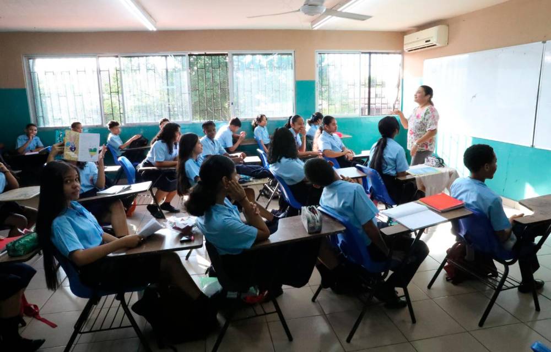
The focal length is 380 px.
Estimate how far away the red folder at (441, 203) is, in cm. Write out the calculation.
Edges: (418, 199), (463, 205)
Actual span ≈ 28.8 cm
Apparent span = √((463 - 418)² + (205 - 199)²) = 45 px
Distance = focal length × actual span / apparent span = 380 × 28.8 / 45 = 243.2 cm
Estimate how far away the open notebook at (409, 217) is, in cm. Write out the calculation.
Edges: (380, 212), (447, 220)
Actual span ≈ 39.9 cm
Apparent span = √((447 - 380)² + (220 - 212)²) = 67 px
Distance = focal length × actual span / apparent span = 380 × 39.9 / 67 = 226.3 cm
